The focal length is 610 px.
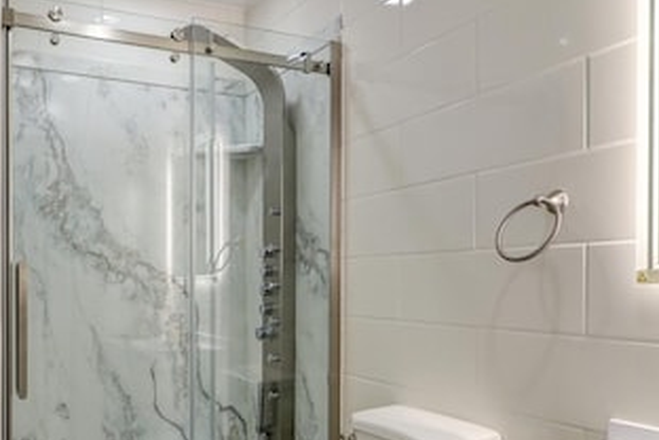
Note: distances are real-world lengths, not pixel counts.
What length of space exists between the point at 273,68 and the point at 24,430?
1607 mm

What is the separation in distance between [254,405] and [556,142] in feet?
4.33

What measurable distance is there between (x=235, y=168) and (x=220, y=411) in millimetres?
896

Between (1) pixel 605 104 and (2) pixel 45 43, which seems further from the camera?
(2) pixel 45 43

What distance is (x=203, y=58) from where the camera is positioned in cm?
214

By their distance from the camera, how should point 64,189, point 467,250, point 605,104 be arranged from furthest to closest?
point 64,189 > point 467,250 > point 605,104

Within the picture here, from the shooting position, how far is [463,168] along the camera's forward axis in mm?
1714

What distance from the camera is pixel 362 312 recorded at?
80.0 inches

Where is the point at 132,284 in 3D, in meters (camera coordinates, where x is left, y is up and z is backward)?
(0.79, -0.25, -2.31)

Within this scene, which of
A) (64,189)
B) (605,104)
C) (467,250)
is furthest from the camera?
(64,189)

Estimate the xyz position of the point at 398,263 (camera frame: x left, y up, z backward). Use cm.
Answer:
(-19, -14, -190)

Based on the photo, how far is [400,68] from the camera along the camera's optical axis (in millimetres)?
1969

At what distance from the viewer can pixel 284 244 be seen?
2255 millimetres

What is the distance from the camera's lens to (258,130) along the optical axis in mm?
2297

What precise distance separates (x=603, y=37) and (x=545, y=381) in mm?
732

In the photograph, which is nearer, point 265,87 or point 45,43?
point 45,43

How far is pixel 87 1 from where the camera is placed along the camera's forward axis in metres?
2.56

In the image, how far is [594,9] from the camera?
4.79ft

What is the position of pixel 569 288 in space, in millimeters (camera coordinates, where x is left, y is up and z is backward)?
(-498, -157, -1440)

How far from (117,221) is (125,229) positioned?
47 mm

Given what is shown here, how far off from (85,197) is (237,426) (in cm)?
104

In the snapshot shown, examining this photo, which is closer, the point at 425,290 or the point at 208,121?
the point at 425,290

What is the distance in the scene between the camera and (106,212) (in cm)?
227
